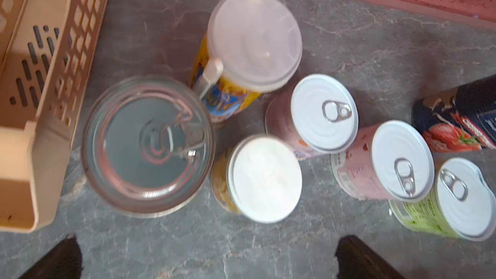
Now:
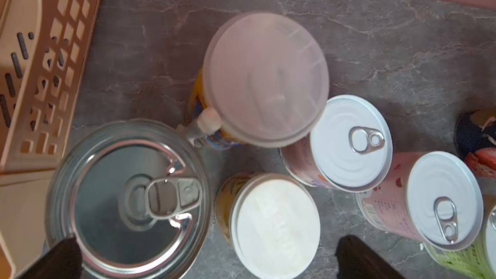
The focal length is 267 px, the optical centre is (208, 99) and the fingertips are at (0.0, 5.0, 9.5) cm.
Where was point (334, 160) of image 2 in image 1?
[311, 127]
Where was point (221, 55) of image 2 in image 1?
[221, 20]
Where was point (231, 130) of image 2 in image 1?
[230, 76]
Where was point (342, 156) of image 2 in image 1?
[318, 124]
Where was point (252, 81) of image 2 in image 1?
[244, 41]
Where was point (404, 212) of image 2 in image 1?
[371, 171]
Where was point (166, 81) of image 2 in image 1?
[166, 69]
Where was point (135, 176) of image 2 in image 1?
[152, 121]
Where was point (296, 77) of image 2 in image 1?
[277, 39]
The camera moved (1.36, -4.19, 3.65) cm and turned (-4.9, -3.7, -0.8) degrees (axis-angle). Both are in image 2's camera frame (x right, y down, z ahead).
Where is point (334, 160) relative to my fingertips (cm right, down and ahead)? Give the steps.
Match in image 1: (311, 127)
Lens distortion: small
Corrected for the turn = (311, 127) rotated by (4.9, 3.7, 0.8) degrees = (330, 106)
Shift in y = 106 - 160 = -54 px
Pixels from centre = 106 - 99 = 7 px
Depth = (focal length * move down - pixels from centre * move ahead) / shift = (267 * (-4.19) - 7 * 3.65) / (-54) = (-1118.73 - 25.55) / (-54) = -1144.28 / (-54) = 21.2 cm
Right of the camera: about 10.0 cm
Down from the camera: about 4.6 cm
From the fingertips = (right, down, depth) - fingertips = (10.0, 4.6, 21.2) - (0.0, 5.0, 9.5) = (10.0, -0.4, 11.7) cm
Between the fingers? no
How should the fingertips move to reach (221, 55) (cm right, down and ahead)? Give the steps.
Match in image 1: (221, 20)
Lens distortion: small
Corrected for the turn = (221, 20) rotated by (4.9, 3.7, 0.8) degrees = (240, -6)
Shift in y = -6 - 55 = -61 px
Pixels from centre = -6 - 99 = -105 px
Depth = (focal length * move down - pixels from centre * move ahead) / shift = (267 * (-4.19) - (-105) * 3.65) / (-61) = (-1118.73 - (-383.25)) / (-61) = -735.48 / (-61) = 12.1 cm
Right of the camera = (x - centre x) * depth / focal length = (221 - 208) * 12.1 / 267 = 0.6 cm
Down from the camera = (y - centre y) * depth / focal length = (55 - 99) * 12.1 / 267 = -2.0 cm
From the fingertips = (right, down, depth) - fingertips = (0.6, -2.0, 12.1) - (0.0, 5.0, 9.5) = (0.6, -7.0, 2.6) cm
Between the fingers? no
